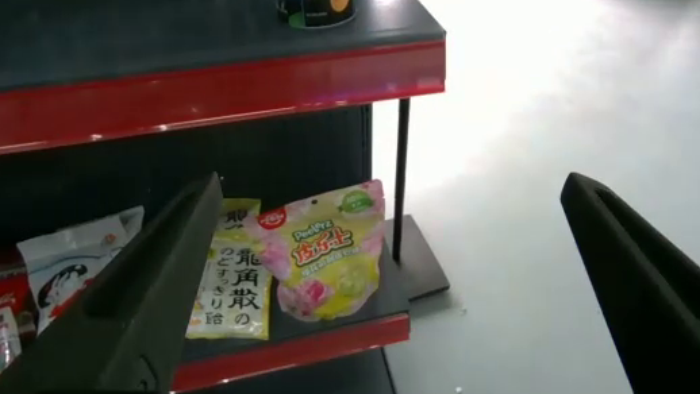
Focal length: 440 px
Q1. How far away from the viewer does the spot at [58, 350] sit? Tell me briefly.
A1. The spot at [58, 350] is at a depth of 6.9 centimeters.

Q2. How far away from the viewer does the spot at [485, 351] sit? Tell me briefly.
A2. The spot at [485, 351] is at a depth of 122.7 centimeters.

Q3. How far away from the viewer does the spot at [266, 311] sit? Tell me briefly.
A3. The spot at [266, 311] is at a depth of 63.8 centimeters.

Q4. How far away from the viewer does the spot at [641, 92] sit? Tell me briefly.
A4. The spot at [641, 92] is at a depth of 204.9 centimeters.

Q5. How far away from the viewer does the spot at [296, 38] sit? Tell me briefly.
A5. The spot at [296, 38] is at a depth of 33.7 centimeters.

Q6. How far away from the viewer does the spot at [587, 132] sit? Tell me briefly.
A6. The spot at [587, 132] is at a depth of 184.9 centimeters.

